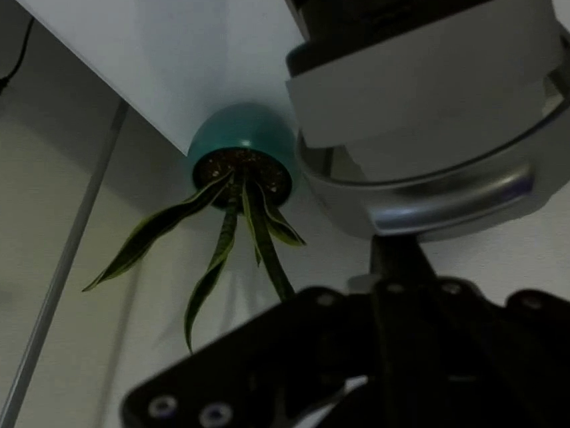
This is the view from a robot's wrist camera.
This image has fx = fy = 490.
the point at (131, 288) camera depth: 1206 millimeters
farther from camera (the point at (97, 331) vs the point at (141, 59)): the point at (97, 331)
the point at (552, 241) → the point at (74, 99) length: 1114 millimeters
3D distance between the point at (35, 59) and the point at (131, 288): 581 millimeters
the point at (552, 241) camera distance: 685 millimeters
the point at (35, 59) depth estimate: 1176 millimeters
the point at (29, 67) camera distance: 1155 millimeters
